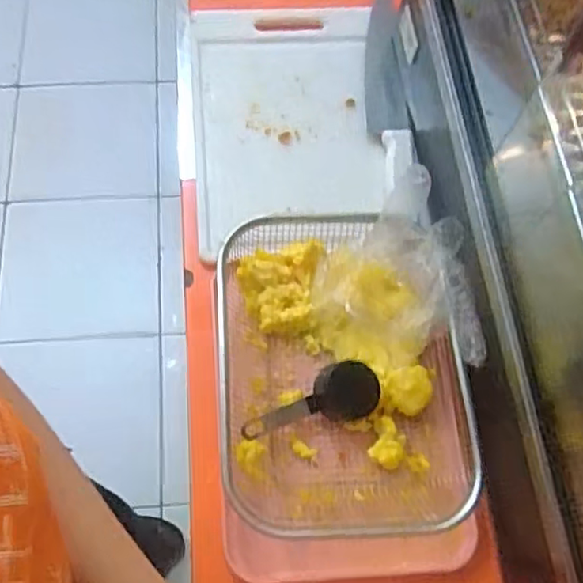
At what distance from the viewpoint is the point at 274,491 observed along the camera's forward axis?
1.760ft

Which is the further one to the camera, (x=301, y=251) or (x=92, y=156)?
(x=92, y=156)

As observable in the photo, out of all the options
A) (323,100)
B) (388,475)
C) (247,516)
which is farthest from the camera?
(323,100)

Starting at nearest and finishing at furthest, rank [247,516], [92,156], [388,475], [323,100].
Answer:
1. [247,516]
2. [388,475]
3. [323,100]
4. [92,156]

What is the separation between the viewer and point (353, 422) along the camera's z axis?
585 millimetres

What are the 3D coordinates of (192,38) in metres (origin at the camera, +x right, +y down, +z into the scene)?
(-0.121, -0.310, 0.774)

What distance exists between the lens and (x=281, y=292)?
61.8 centimetres

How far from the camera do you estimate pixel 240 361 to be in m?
0.610

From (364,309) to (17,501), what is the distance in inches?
15.43

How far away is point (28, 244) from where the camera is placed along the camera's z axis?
5.292 feet

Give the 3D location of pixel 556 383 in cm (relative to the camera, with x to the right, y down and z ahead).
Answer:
(26.2, 9.1, 64.0)

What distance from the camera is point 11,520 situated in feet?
0.787

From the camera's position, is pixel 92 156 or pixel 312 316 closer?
pixel 312 316

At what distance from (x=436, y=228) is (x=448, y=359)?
12.0 centimetres

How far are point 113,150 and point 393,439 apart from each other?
158.7 centimetres

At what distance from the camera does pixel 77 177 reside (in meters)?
1.865

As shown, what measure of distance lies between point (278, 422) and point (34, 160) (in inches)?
59.86

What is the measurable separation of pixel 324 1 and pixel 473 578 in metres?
0.701

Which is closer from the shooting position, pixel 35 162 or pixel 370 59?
pixel 370 59

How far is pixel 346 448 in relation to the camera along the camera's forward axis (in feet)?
1.897

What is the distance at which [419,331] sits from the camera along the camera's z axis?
1.861 feet

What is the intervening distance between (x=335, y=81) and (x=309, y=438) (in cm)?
42.7

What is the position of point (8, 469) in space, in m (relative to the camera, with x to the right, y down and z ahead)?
(-0.115, 0.072, 0.248)
